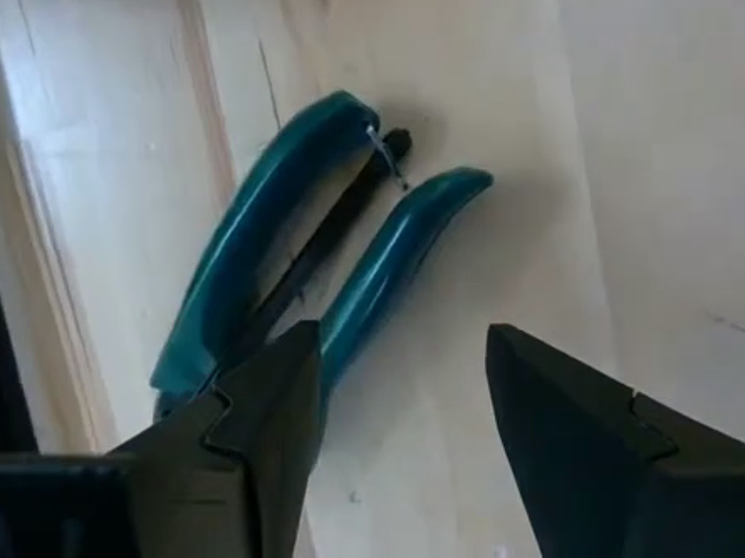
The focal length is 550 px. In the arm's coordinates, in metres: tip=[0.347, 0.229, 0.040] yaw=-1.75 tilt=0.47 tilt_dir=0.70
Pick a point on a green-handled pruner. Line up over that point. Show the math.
Green-handled pruner: at (249, 223)
Spot straight below the gripper: (446, 327)
Error right in the image ~ -0.047 m
Error up in the image ~ 0.027 m
Image right, in the arm's axes = (cos(yaw), sin(yaw)) = (cos(-1.75), sin(-1.75)) = (-0.178, -0.984)
Image up, in the arm's axes = (-sin(yaw), cos(yaw)) = (0.984, -0.178)
Move = error right * image right + error up * image up = -0.047 * (-0.178, -0.984) + 0.027 * (0.984, -0.178) = (0.035, 0.041) m
New position = tip + move = (0.347, 0.229) + (0.035, 0.041) = (0.382, 0.270) m
Distance to move = sqrt(0.035**2 + 0.041**2) = 0.054 m
Lined up before the move (within 0.02 m)? 0.054 >= 0.02, so no
